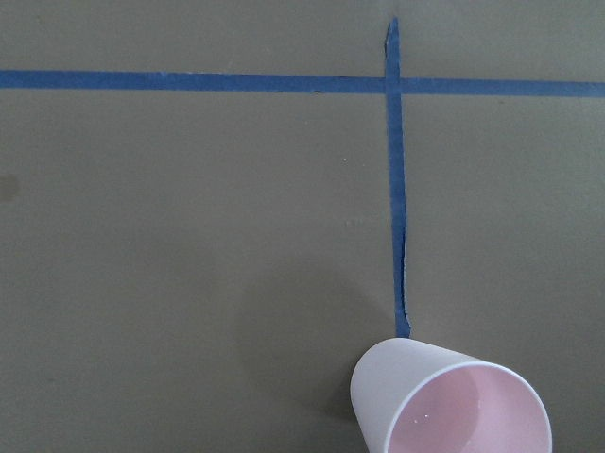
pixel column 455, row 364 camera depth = 7.4 inches
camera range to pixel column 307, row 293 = 10.2 inches
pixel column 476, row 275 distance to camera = 11.0 inches
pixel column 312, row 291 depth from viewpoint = 10.2 inches
